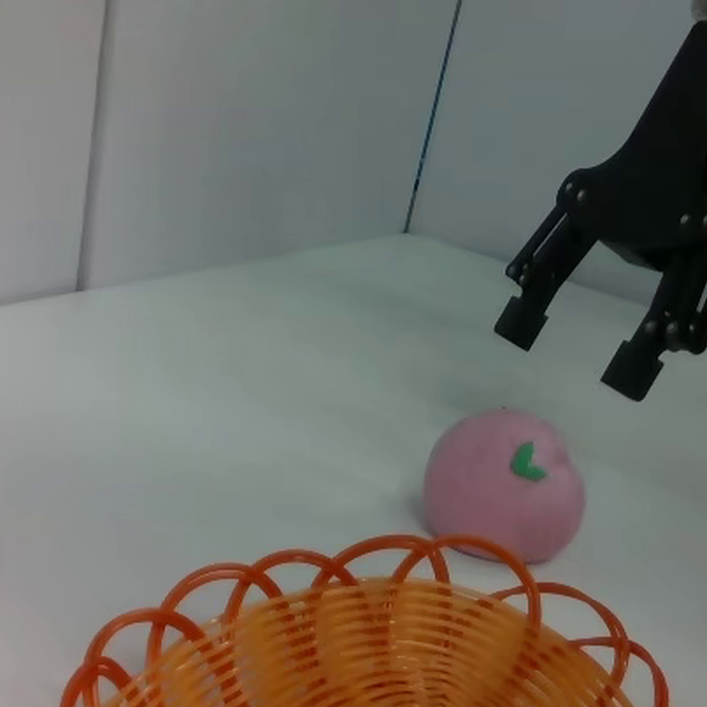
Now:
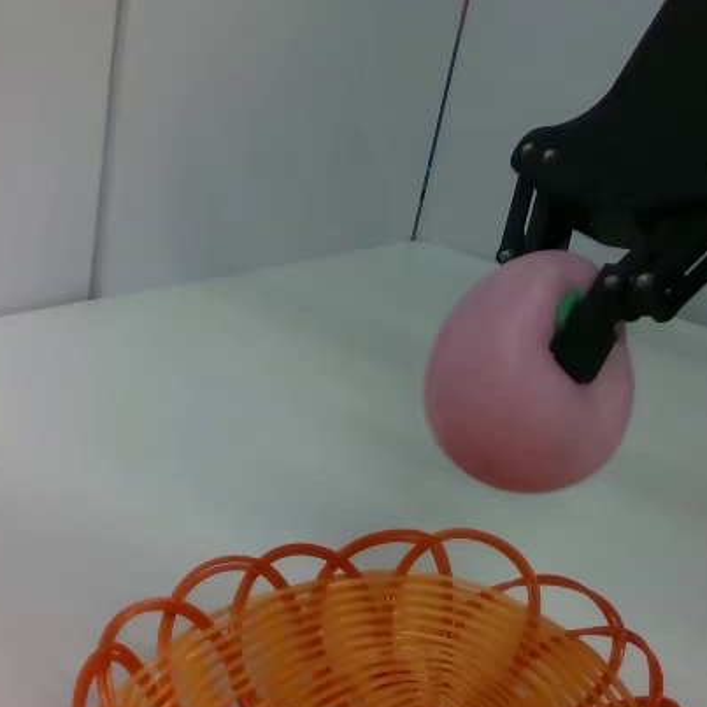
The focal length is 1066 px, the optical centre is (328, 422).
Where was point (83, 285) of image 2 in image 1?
[69, 276]
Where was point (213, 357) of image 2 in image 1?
[203, 351]
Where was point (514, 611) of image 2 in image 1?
[514, 620]
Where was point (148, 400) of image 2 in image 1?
[136, 396]
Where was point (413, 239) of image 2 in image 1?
[406, 231]
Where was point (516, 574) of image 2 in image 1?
[516, 582]
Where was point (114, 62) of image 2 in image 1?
[103, 48]
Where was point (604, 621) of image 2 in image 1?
[606, 632]
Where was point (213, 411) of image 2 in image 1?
[203, 408]
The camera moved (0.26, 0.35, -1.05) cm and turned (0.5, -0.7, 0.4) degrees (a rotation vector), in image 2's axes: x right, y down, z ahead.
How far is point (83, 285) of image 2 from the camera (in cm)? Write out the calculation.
In image 1: (69, 276)
Lens distortion: small
Without the rotation = (69, 276) rotated by (-0.5, 0.7, -0.4) degrees = (82, 288)
Shift in y = 288 - 285 = 3 px, too small to triangulate
Depth by eye: about 59.8 cm
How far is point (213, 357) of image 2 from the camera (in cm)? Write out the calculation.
In image 1: (203, 351)
Lens distortion: small
Without the rotation = (203, 351) rotated by (-0.5, 0.7, -0.4) degrees = (216, 361)
Shift in y = 361 - 357 = 4 px, too small to triangulate
Depth by eye: about 56.5 cm
